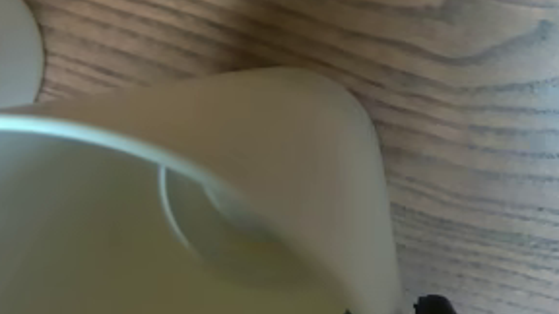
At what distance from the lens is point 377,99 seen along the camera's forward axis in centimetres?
22.8

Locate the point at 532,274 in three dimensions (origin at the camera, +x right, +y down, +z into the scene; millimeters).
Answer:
(92, 44, 222)

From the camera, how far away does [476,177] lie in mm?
222

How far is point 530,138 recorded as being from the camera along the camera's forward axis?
0.702 feet

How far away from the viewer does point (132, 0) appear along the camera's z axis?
0.25 m

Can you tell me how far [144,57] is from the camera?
253mm

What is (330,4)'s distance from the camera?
22.7 centimetres

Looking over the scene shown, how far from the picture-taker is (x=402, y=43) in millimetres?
222

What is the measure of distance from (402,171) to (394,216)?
1.7cm

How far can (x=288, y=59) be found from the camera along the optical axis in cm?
23.7

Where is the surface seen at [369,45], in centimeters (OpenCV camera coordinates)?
(3.3, -4.0, 22.6)

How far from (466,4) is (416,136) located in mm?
51

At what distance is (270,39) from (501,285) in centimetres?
12.5

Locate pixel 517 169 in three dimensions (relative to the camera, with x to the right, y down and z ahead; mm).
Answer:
(85, 5, 217)

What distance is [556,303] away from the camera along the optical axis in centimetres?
22.1
